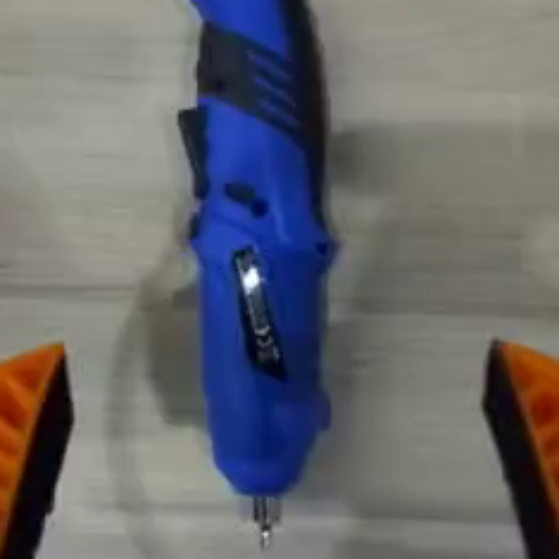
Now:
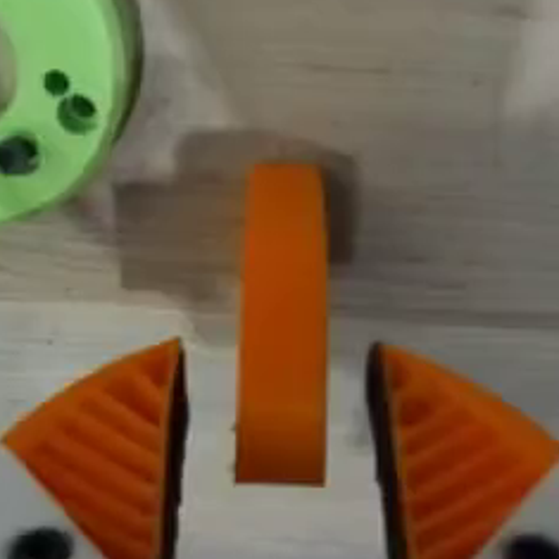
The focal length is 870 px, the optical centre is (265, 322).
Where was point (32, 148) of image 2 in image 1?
out of view
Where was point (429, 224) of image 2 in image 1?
out of view
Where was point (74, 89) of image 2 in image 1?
out of view
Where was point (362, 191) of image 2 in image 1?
out of view
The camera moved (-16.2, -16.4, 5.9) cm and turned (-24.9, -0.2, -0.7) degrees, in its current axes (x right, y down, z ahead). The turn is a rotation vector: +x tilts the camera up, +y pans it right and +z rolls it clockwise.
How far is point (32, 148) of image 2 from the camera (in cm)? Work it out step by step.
Match in image 1: out of view, so can't triangulate
Depth by eye: about 21.8 cm
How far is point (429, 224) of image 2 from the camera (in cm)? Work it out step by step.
Match in image 1: out of view, so can't triangulate
Depth by eye: about 24.8 cm
